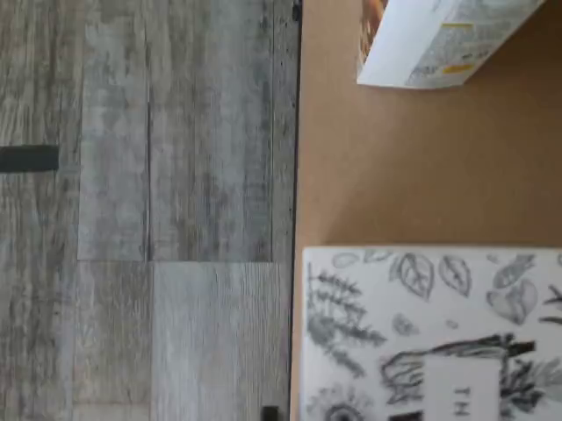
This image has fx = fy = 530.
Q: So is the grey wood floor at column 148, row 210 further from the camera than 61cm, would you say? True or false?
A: False.
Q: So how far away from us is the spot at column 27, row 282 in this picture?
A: Depth: 36.9cm.
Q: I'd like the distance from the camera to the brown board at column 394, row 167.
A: 29.2cm from the camera.
